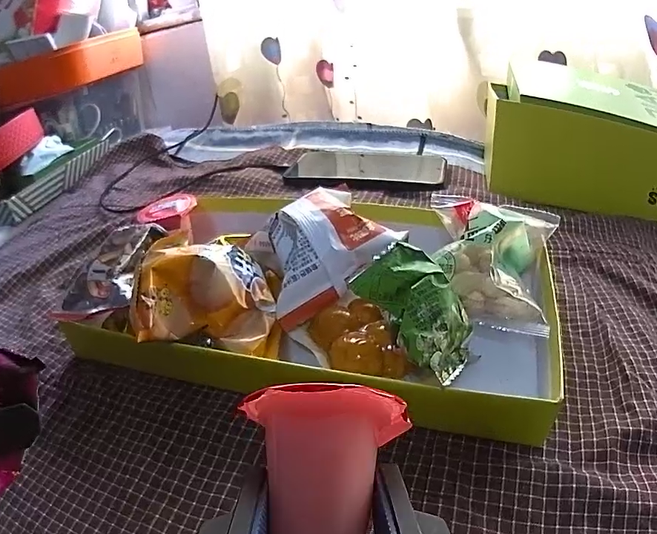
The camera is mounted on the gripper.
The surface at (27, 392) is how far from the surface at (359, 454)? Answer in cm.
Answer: Close to 12.8 centimetres.
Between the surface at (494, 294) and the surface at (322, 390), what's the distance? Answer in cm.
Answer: About 14.7 centimetres.
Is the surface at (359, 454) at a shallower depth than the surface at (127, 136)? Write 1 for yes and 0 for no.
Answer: 1
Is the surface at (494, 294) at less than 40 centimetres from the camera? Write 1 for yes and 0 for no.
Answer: 1
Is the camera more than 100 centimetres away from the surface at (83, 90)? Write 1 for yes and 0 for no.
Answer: 0
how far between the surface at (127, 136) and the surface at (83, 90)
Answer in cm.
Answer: About 14.1 centimetres, straight-line.
